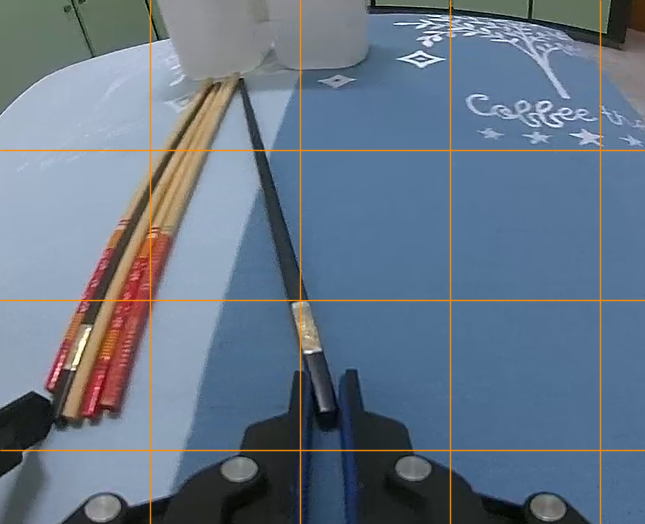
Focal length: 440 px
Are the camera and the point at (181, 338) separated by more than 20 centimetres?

no

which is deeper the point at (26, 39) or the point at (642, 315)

the point at (26, 39)

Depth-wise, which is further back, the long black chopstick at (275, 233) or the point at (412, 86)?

the point at (412, 86)

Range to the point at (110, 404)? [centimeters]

12.8 centimetres

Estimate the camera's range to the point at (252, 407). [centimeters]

12.8 centimetres

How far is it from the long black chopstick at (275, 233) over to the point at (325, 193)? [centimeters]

3.2 centimetres

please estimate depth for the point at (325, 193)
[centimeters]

19.0 centimetres

